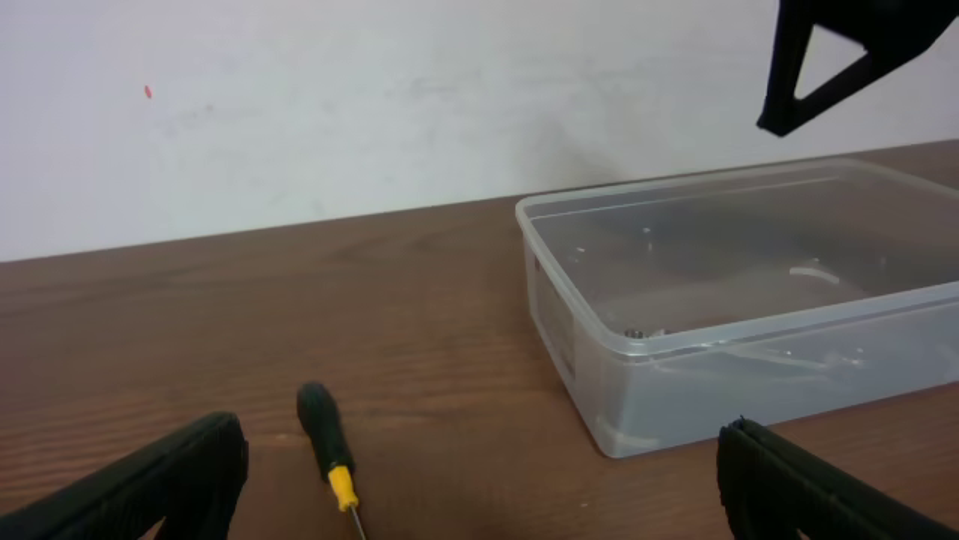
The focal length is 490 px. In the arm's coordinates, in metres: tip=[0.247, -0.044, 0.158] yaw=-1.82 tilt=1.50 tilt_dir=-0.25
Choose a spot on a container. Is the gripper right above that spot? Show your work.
Container: at (743, 291)
Spot straight below the gripper: below the image
Offset right in the image ≈ 0.221 m
Offset up in the image ≈ 0.290 m
Image right, in the arm's axes = (cos(yaw), sin(yaw)) = (cos(-1.82), sin(-1.82)) = (-0.247, -0.969)
Image up, in the arm's axes = (-sin(yaw), cos(yaw)) = (0.969, -0.247)
Move = offset right × image right + offset up × image up = 0.221 × (-0.247, -0.969) + 0.290 × (0.969, -0.247) = (0.226, -0.286) m
Target = tip + move = (0.247, -0.044) + (0.226, -0.286) = (0.473, -0.330) m
Distance to move = √(0.226² + (-0.286)²) = 0.365 m
Lined up (within 0.02 m)? 0.365 ≥ 0.02, so no
